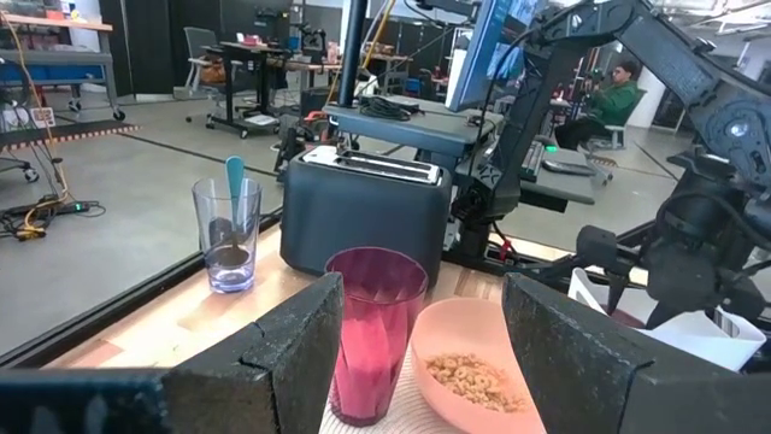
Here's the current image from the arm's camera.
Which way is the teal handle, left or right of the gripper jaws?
Left.

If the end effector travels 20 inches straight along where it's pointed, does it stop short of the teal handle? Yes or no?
No.

